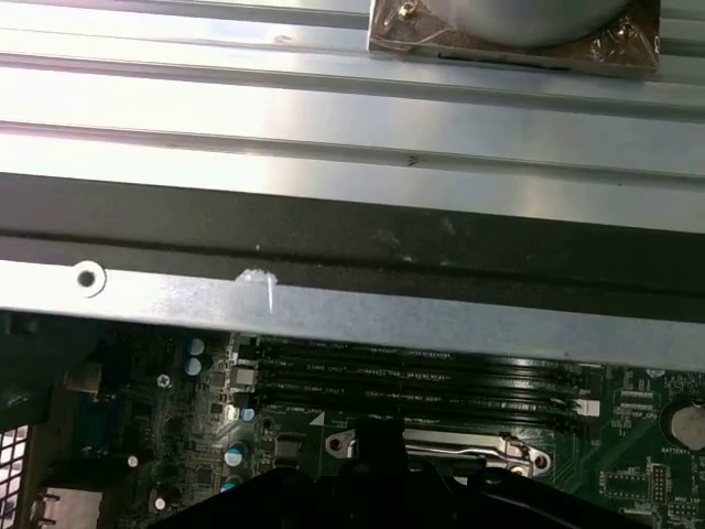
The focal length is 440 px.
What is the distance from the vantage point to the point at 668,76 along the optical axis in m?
0.24

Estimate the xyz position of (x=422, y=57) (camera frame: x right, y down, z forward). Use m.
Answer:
(0.041, -0.119, 0.245)

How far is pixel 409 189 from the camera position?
23.8 cm

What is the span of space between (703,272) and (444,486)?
7.2cm

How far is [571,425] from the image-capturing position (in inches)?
7.78

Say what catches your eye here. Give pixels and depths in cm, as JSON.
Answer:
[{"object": "case wall", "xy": [332, 238], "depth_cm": 5.8}]

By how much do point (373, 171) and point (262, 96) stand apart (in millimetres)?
75

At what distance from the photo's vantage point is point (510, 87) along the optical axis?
0.24m

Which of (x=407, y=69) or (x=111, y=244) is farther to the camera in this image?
(x=407, y=69)

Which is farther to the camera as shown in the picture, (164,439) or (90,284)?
(164,439)

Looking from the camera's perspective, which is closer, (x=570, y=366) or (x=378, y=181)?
(x=570, y=366)

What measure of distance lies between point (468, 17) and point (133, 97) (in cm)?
18.9

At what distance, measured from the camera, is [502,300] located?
0.06 m

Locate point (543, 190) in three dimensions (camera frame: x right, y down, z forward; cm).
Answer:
(10.6, -4.4, 23.9)

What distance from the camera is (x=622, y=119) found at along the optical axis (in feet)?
0.80

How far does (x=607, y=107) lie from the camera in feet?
0.80

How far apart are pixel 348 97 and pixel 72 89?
6.12 inches

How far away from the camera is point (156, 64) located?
24.4 centimetres
